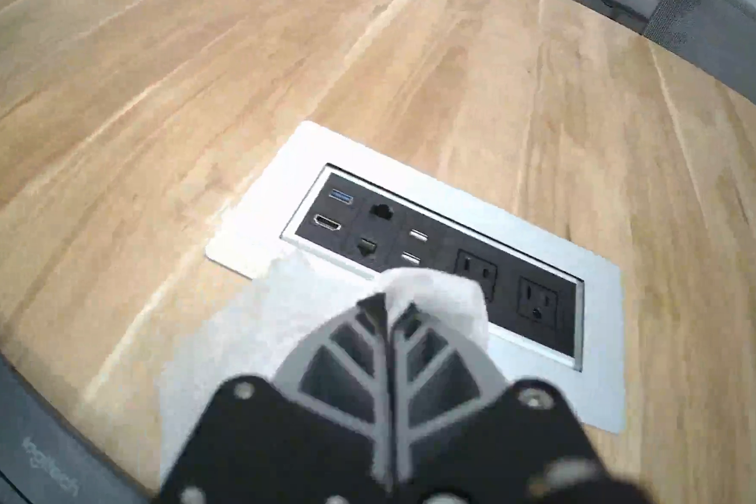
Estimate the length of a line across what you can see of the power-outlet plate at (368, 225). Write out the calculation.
True size: about 18.4 cm
Edges: (311, 198), (582, 326)
Size in the image = sqrt((582 - 311)^2 + (326 - 198)^2) = 300 px
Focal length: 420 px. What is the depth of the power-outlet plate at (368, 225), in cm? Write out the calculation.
Distance = focal length * true size / size in the image = 420 * 18.4 / 300 = 25.8 cm
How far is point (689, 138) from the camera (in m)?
0.450
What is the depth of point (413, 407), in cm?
7.7
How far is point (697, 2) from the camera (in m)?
0.604
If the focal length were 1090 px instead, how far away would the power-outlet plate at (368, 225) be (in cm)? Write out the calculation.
Distance = focal length * true size / size in the image = 1090 * 18.4 / 300 = 66.9 cm
